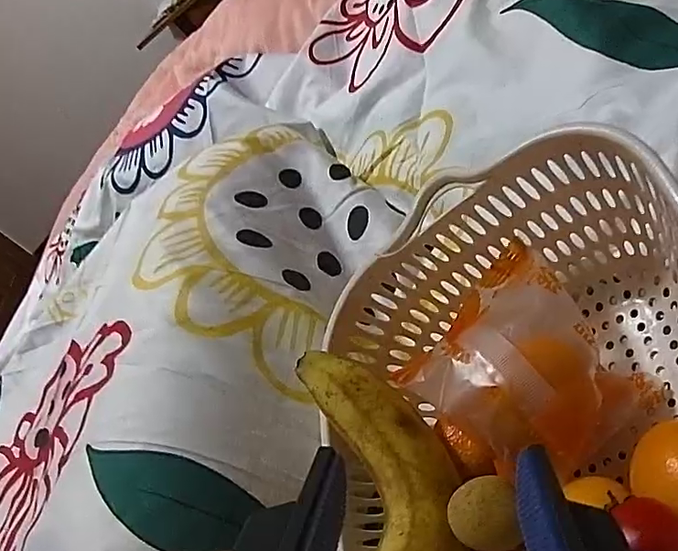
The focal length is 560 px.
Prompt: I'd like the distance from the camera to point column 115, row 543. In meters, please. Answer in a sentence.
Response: In camera coordinates, point column 115, row 543 has a depth of 0.178 m.

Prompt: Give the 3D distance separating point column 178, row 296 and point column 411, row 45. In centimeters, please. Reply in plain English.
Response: Straight-line distance, point column 178, row 296 to point column 411, row 45: 26.3 cm.

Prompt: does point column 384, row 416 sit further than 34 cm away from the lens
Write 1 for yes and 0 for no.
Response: 0

